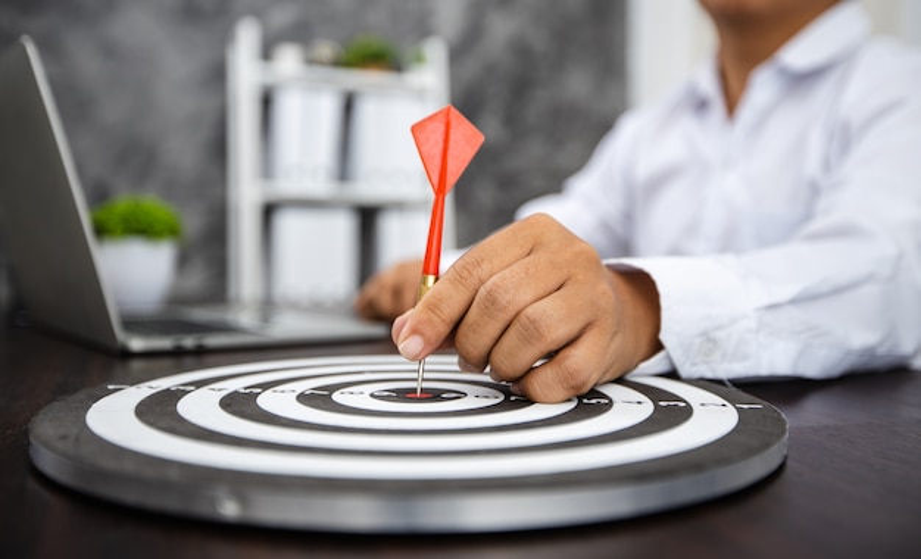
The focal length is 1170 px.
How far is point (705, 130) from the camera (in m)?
1.252
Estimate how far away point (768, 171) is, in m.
1.126
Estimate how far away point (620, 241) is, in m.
1.430
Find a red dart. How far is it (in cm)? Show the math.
Pixel: (442, 172)
Endpoints: (415, 396), (450, 108)
Apparent span = √((450 - 415)² + (396 - 108)²) = 290 px
Real span ≈ 15.4 cm
Depth = focal length · real span / apparent span = 1170 · 15.4 / 290 = 62.1 cm
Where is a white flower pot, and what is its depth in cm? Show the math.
Pixel: (139, 271)
Endpoints: (103, 239), (165, 296)
Apparent span = √((165 - 103)² + (296 - 239)²) = 84 px
Real span ≈ 8.7 cm
Depth = focal length · real span / apparent span = 1170 · 8.7 / 84 = 121.2 cm
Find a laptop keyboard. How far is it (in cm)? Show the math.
Pixel: (177, 327)
Endpoints: (125, 325), (239, 328)
Apparent span = √((239 - 125)² + (328 - 325)²) = 114 px
Real span ≈ 9.4 cm
Depth = focal length · real span / apparent span = 1170 · 9.4 / 114 = 96.5 cm
